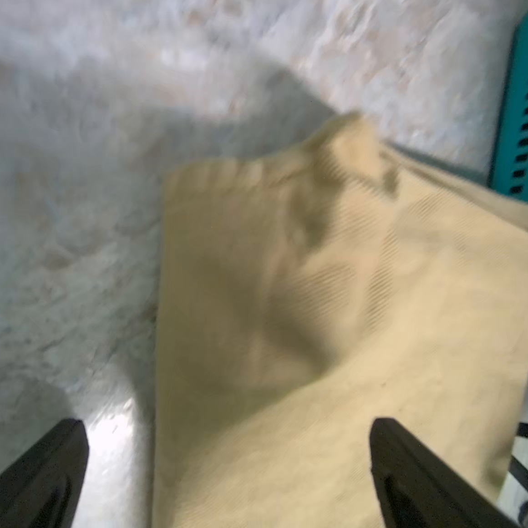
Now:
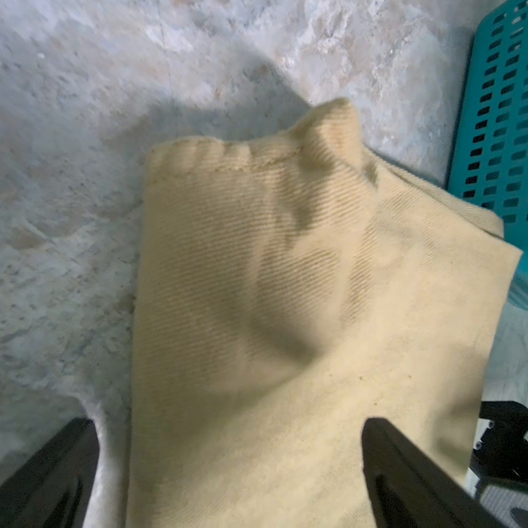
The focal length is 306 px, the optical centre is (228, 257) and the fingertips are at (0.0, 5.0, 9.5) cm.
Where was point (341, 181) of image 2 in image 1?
[355, 196]
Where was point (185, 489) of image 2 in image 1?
[202, 488]
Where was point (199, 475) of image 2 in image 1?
[216, 475]
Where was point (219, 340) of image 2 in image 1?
[233, 352]
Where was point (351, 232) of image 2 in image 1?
[366, 245]
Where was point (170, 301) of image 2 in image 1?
[187, 315]
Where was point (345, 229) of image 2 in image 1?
[360, 243]
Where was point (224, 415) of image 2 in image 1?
[240, 420]
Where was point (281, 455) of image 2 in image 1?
[299, 458]
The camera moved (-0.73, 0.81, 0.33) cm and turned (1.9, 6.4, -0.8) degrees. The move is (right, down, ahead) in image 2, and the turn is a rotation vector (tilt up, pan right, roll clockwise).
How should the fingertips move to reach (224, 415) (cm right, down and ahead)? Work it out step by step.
Same point in image 1: (240, 420)
Lens distortion: small
Without the rotation = (240, 420) rotated by (-1.9, -6.4, 0.8) degrees = (203, 434)
Disparity in x = 203 - 224 = -21 px
Pixels from centre = 203 - 228 = -25 px
Depth = (focal length * move right - pixels from centre * move ahead) / disparity = (306 * (-0.73) - (-25) * 0.33) / (-21) = (-223.38 - (-8.25)) / (-21) = -215.13 / (-21) = 10.2 cm
Right of the camera ≈ -0.1 cm
Down from the camera ≈ 4.9 cm
From the fingertips = (right, down, depth) - fingertips = (-0.1, 4.9, 10.2) - (0.0, 5.0, 9.5) = (-0.1, -0.1, 0.7) cm
Between the fingers? maybe
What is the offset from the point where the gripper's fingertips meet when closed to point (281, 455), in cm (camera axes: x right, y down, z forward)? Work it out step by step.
Same point in image 1: (299, 458)
Lens distortion: small
Without the rotation = (299, 458) rotated by (-1.9, -6.4, 0.8) degrees = (262, 470)
Disparity in x = 262 - 281 = -19 px
Pixels from centre = 262 - 228 = 34 px
Depth = (focal length * move right - pixels from centre * move ahead) / disparity = (306 * (-0.73) - 34 * 0.33) / (-19) = (-223.38 - 11.22) / (-19) = -234.6 / (-19) = 12.3 cm
Right of the camera ≈ 2.2 cm
Down from the camera ≈ 7.5 cm
From the fingertips = (right, down, depth) - fingertips = (2.2, 7.5, 12.3) - (0.0, 5.0, 9.5) = (2.2, 2.5, 2.8) cm
Between the fingers? no
